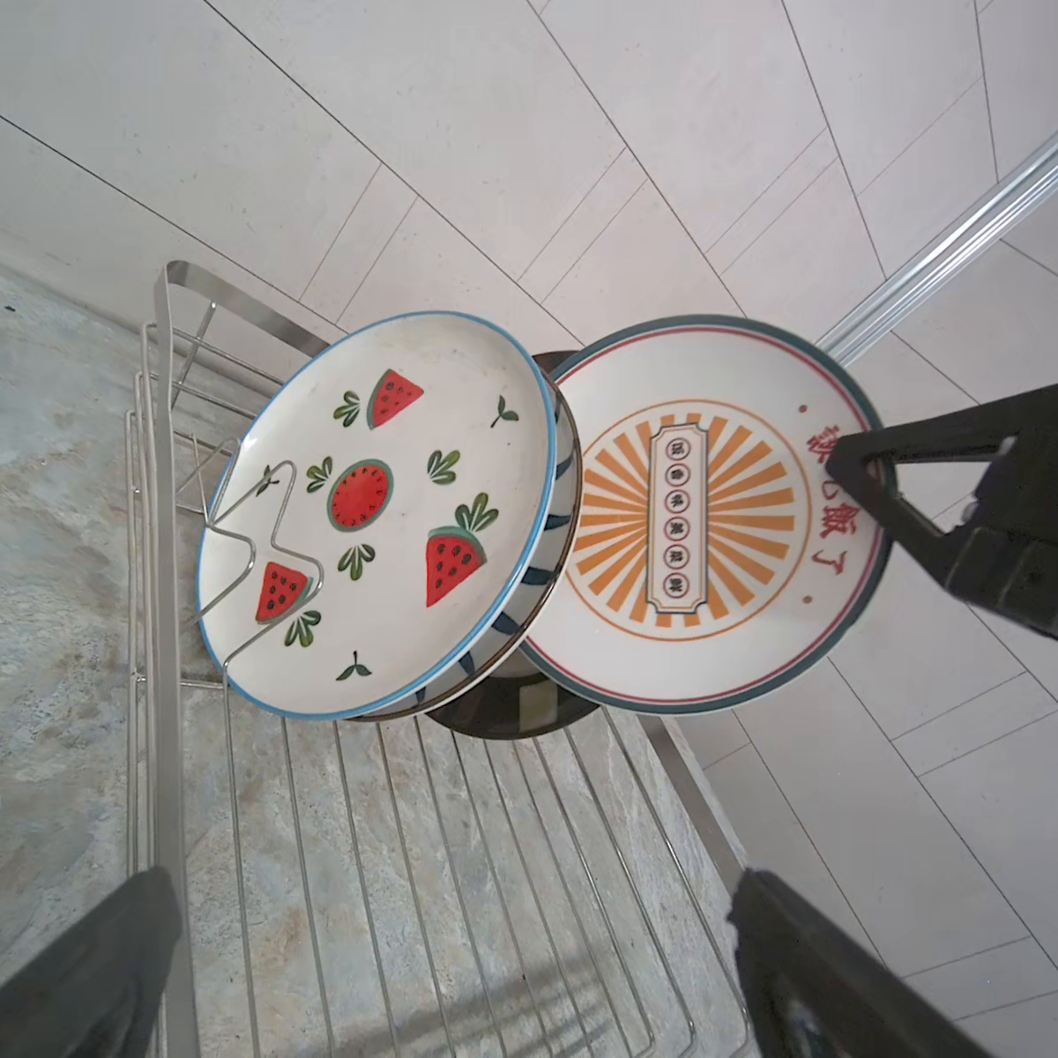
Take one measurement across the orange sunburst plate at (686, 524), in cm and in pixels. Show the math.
Actual size ≈ 17.1 cm
Edges: (693, 711), (738, 320)
Apparent size = √((738 − 693)² + (711 − 320)²) = 394 px
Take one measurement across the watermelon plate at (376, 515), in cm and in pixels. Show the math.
Actual size ≈ 20.0 cm
Edges: (305, 716), (452, 313)
Apparent size = √((452 − 305)² + (716 − 313)²) = 429 px
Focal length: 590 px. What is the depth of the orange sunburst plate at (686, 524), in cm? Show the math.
Depth = focal length × actual size / apparent size = 590 × 17.1 / 394 = 25.6 cm
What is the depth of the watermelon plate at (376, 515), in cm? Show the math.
Depth = focal length × actual size / apparent size = 590 × 20.0 / 429 = 27.5 cm
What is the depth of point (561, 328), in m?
0.61
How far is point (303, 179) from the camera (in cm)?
43.8
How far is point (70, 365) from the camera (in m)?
0.38
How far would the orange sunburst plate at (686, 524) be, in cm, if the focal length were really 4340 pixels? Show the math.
Depth = focal length × actual size / apparent size = 4340 × 17.1 / 394 = 188.4 cm
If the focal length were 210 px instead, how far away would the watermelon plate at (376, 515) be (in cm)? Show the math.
Depth = focal length × actual size / apparent size = 210 × 20.0 / 429 = 9.8 cm
